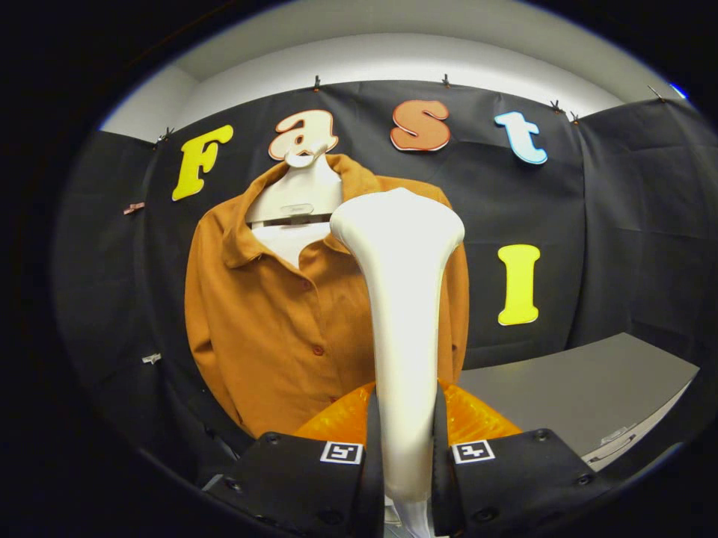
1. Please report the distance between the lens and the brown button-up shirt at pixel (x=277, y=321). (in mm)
328 millimetres, roughly.
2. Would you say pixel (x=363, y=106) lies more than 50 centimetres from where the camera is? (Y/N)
Y
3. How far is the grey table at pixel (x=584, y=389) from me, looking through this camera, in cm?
Roughly 23.2 centimetres from the viewpoint.
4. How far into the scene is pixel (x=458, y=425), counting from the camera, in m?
I'd estimate 0.076 metres.
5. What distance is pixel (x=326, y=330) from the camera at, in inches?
12.2 inches.
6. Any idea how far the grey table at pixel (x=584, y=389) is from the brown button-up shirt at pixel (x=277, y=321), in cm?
The distance is about 52.7 centimetres.
